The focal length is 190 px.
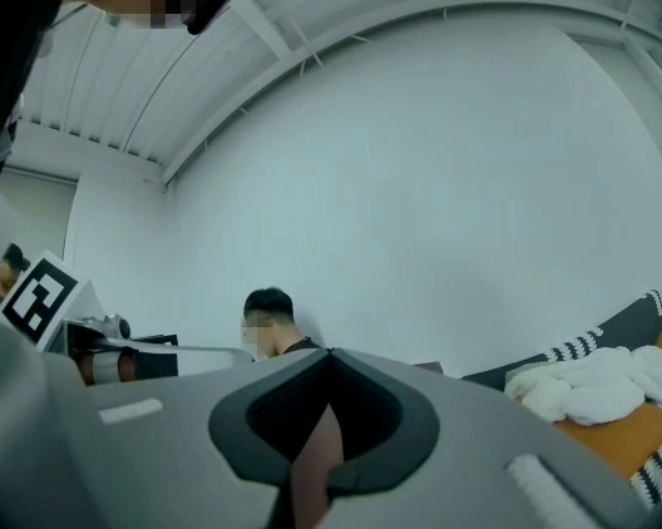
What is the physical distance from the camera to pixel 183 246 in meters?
1.203

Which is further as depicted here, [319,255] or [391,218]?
[319,255]

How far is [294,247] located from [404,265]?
46.4 centimetres

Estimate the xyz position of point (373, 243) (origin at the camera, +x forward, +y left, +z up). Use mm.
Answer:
(695, -157, 77)

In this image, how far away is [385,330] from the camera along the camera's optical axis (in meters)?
0.665

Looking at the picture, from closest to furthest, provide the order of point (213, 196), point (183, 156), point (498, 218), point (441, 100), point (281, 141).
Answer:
1. point (498, 218)
2. point (441, 100)
3. point (281, 141)
4. point (213, 196)
5. point (183, 156)

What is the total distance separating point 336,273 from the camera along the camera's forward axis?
744mm

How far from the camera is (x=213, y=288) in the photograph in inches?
40.82

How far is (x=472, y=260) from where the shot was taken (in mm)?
567

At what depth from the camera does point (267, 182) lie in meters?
0.897

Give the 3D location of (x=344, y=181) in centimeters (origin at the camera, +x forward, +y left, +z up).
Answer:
(74.5, -5.5, 34.6)

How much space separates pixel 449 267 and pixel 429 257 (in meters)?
0.079

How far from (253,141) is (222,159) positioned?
11.67 inches

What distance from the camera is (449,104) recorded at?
592 millimetres

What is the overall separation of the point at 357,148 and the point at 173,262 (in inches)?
61.58

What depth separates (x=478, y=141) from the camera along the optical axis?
560mm

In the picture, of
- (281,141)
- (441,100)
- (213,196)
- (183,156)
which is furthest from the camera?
(183,156)

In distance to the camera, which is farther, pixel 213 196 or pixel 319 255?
pixel 213 196

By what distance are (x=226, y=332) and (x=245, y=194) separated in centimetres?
78.9

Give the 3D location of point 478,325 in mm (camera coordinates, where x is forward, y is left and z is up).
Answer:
(548, -509, -216)

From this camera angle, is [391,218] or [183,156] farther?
[183,156]

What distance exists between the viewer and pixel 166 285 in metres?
1.329

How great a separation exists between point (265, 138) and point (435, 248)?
1054 millimetres
